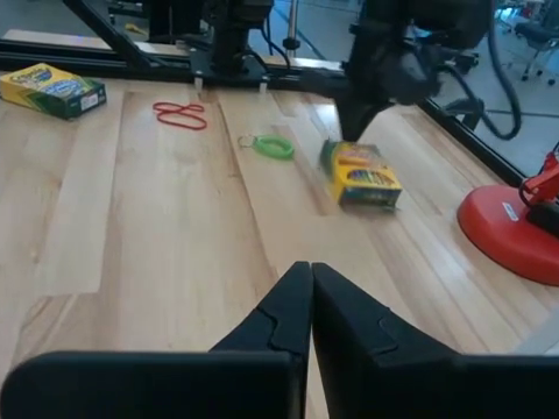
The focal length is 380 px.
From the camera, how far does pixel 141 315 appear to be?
0.903 ft

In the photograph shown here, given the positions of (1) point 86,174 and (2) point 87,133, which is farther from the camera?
(2) point 87,133

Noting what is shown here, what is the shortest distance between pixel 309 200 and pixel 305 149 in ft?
0.38

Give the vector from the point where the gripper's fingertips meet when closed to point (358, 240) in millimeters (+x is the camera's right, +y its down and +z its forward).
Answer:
(70, 12, 276)

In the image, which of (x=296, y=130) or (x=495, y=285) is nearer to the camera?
(x=495, y=285)

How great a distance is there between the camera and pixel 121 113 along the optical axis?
19.64 inches

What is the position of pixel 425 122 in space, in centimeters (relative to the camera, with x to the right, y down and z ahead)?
(25.9, -15.3, 66.5)

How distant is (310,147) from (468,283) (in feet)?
0.86

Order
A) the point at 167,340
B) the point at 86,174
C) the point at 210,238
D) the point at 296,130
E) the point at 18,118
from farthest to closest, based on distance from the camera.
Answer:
the point at 296,130 > the point at 18,118 > the point at 86,174 > the point at 210,238 > the point at 167,340

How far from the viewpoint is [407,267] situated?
36.7 centimetres

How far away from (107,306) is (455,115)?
0.64 metres

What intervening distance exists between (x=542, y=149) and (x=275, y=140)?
311.0cm

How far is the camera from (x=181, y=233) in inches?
13.70

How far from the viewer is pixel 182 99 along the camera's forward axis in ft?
1.84

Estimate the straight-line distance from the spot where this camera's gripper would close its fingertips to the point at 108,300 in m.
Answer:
0.23

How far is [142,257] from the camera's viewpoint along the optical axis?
12.52 inches

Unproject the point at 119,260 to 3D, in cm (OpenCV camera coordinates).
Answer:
(-13.3, 4.2, 31.2)

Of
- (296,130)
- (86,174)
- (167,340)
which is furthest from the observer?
(296,130)

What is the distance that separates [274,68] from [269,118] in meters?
0.16

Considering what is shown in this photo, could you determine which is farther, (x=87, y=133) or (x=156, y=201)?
(x=87, y=133)

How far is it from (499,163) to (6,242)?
0.61m

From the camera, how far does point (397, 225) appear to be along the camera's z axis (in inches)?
16.39

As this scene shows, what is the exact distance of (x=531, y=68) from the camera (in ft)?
14.16

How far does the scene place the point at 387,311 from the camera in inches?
2.92

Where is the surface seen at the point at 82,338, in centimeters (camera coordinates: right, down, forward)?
(-13.4, 8.8, 25.4)

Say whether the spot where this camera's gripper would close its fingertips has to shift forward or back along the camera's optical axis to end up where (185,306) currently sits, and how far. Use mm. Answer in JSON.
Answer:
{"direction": "forward", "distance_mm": 180}

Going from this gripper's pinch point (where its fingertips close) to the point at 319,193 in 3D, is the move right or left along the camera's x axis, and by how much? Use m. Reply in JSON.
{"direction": "right", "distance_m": 0.036}
